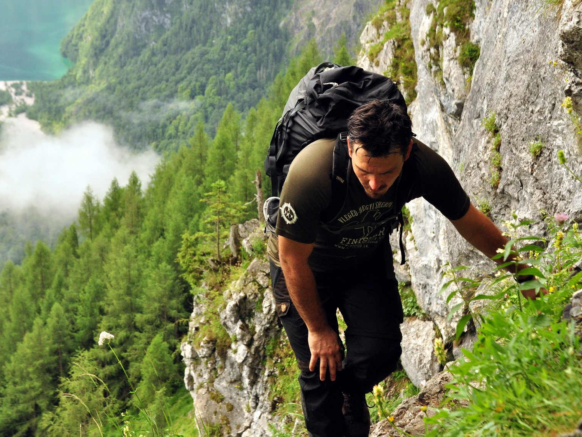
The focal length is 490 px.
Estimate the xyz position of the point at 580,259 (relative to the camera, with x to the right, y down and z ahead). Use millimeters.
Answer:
(1471, 208, 2468)

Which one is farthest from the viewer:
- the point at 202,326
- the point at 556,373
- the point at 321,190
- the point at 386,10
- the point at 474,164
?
the point at 202,326

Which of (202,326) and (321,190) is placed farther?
(202,326)

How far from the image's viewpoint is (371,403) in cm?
775

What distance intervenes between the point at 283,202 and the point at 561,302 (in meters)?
1.57

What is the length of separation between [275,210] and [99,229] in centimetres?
6290

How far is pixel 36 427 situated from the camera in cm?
4157

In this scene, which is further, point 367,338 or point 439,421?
point 367,338

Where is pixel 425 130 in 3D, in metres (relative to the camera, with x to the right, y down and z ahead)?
(2.63, -1.72, 9.53)

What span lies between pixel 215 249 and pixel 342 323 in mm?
17977

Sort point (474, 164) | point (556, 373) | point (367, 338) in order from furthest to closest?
point (474, 164) > point (367, 338) > point (556, 373)

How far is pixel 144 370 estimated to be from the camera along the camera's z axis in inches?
1208

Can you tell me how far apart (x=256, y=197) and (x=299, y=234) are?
26.6 m

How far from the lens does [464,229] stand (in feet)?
10.4

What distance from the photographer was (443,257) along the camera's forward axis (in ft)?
24.8

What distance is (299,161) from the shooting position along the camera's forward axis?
294cm

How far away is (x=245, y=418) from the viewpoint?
1840 centimetres

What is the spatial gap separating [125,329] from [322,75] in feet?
139

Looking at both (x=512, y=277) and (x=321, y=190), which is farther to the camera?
(x=512, y=277)

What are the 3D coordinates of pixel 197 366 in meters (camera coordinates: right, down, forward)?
(-4.23, 6.73, 22.06)

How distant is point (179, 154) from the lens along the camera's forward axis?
62050 millimetres

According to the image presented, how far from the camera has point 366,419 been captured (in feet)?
11.6

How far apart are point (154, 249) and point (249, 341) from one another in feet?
89.9
